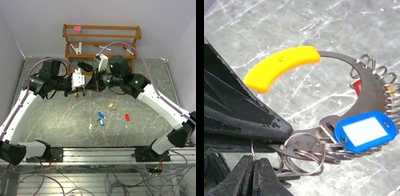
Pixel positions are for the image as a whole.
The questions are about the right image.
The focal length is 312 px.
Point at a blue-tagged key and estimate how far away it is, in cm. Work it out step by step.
Pixel: (366, 130)
Endpoints: (360, 114), (371, 148)
Apparent size = √((371 - 360)² + (148 - 114)²) = 36 px
Real size ≈ 2.2 cm
Depth = focal length · real size / apparent size = 312 · 2.2 / 36 = 19.1 cm
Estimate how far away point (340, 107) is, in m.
0.466
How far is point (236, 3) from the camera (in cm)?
61.6
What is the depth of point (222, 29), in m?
0.624
